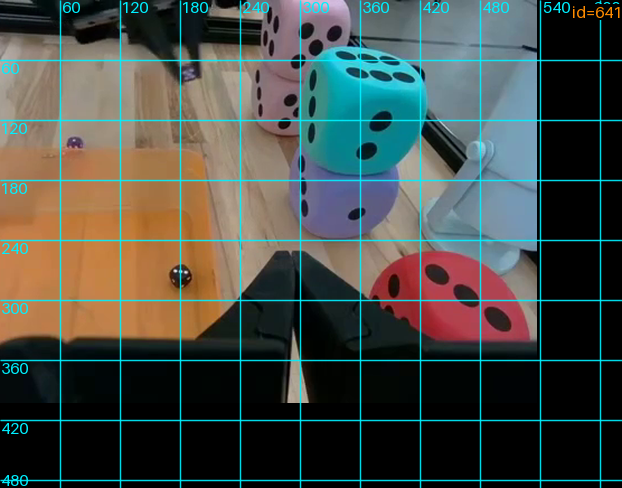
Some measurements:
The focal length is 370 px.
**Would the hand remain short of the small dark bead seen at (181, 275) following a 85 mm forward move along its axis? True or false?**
true

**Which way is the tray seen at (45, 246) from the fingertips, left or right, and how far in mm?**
left by 192 mm

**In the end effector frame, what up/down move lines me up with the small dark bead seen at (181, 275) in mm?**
down by 103 mm

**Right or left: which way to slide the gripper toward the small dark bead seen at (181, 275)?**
left

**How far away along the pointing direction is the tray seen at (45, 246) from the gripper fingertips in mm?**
180 mm

